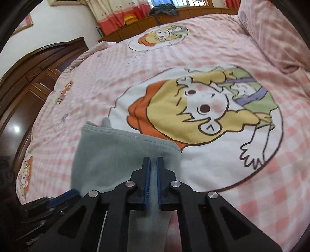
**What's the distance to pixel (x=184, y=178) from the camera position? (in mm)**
around 117mm

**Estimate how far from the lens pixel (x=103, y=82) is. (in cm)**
around 39.7cm

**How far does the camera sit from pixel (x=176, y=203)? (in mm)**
around 65mm

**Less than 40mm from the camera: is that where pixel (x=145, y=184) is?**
no

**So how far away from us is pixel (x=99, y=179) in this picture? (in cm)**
around 12.6cm

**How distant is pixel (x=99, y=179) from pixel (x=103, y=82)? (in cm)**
around 38.4cm

